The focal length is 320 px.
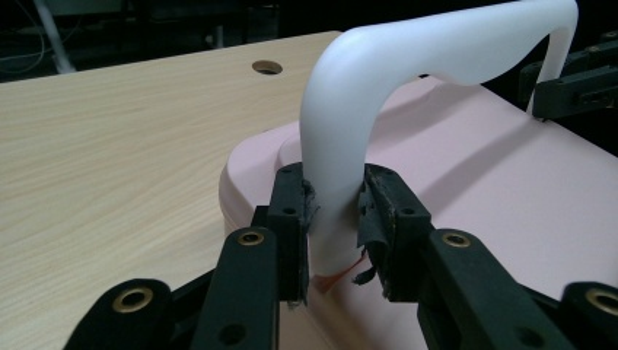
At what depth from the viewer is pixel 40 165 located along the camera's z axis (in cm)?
30.2

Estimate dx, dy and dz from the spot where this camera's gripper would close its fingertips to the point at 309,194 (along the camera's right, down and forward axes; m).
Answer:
(-0.009, -0.002, -0.021)

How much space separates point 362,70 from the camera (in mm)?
81

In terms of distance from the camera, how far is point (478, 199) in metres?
0.166

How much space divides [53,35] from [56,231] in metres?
1.502

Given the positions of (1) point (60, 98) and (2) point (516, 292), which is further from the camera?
(1) point (60, 98)

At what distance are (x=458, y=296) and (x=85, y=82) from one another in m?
0.493

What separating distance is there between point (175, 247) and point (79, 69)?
1655 millimetres

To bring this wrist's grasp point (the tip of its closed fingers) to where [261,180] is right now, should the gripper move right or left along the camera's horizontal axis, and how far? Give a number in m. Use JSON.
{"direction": "left", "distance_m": 0.032}

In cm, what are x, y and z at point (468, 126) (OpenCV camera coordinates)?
(10.6, -3.3, 21.0)

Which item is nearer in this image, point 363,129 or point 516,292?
point 516,292

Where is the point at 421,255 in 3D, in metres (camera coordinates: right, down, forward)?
(0.027, 0.019, 0.076)

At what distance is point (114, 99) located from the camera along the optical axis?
39.1cm

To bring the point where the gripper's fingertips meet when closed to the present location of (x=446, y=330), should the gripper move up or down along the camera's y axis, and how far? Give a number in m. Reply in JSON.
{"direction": "down", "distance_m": 0.026}

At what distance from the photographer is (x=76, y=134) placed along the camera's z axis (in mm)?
338

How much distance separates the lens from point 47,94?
0.377 meters

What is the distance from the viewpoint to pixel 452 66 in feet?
0.314

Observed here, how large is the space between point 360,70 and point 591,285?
0.218 feet

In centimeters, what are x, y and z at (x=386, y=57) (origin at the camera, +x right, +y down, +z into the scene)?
(2.0, -3.1, 8.3)

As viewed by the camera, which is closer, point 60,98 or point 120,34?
point 60,98

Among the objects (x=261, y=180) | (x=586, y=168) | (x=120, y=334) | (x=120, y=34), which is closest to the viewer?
(x=120, y=334)

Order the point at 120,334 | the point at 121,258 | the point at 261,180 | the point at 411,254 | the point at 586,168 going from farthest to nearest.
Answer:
1. the point at 121,258
2. the point at 586,168
3. the point at 261,180
4. the point at 411,254
5. the point at 120,334

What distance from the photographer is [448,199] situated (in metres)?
0.164

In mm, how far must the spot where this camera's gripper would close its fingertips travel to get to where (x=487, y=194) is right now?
103

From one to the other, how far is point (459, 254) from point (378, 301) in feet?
0.130

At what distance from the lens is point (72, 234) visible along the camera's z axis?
0.852ft

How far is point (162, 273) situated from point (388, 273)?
0.224m
